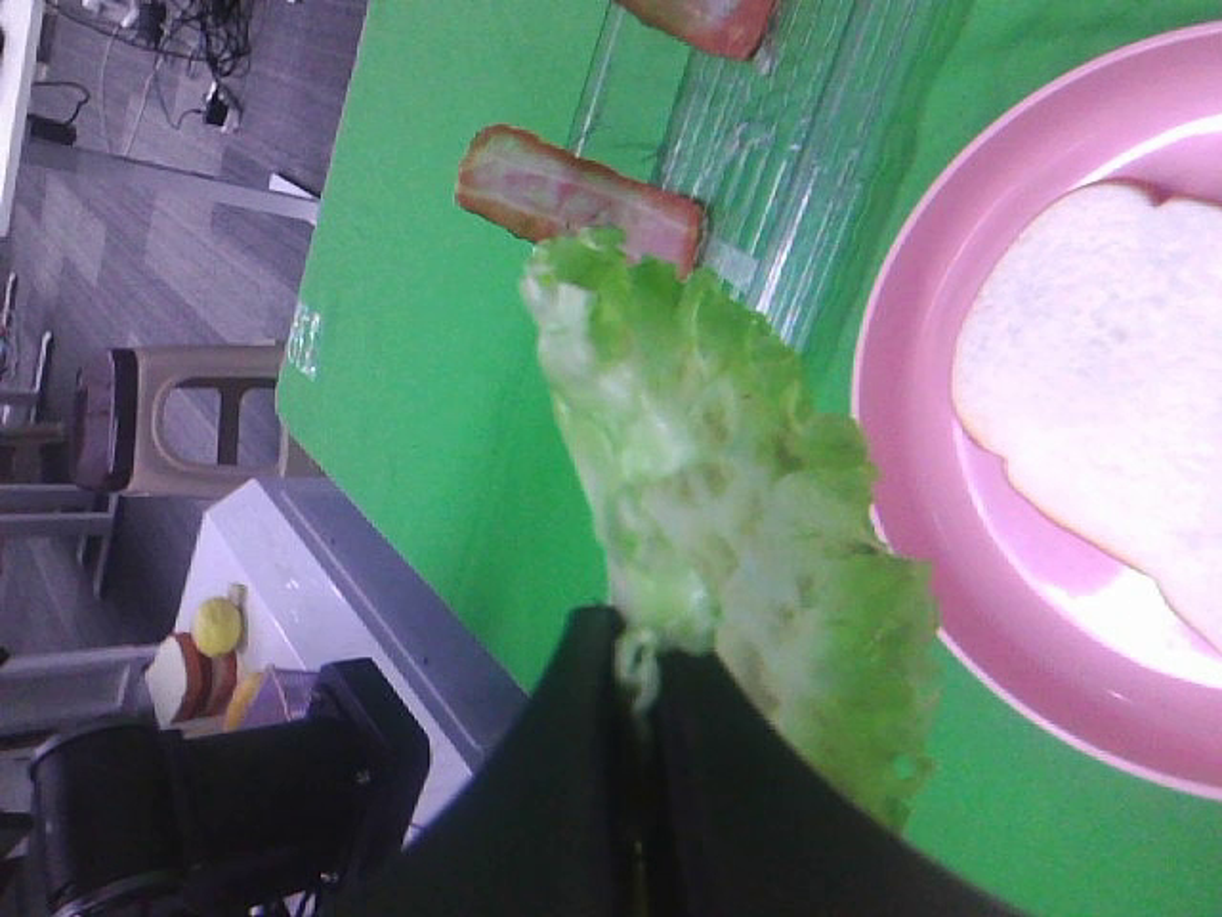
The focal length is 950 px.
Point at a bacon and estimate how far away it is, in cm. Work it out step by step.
Pixel: (524, 182)
Endpoints: (465, 160), (696, 255)
Apparent span = √((696 − 465)² + (255 − 160)²) = 250 px
Actual span ≈ 11.1 cm
Distance = focal length × actual span / apparent span = 950 × 11.1 / 250 = 42.2 cm
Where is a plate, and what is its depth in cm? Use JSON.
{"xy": [1062, 629], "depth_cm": 30.5}
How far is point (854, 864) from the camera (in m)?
0.065
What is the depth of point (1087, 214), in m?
0.296
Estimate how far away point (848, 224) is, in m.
0.382
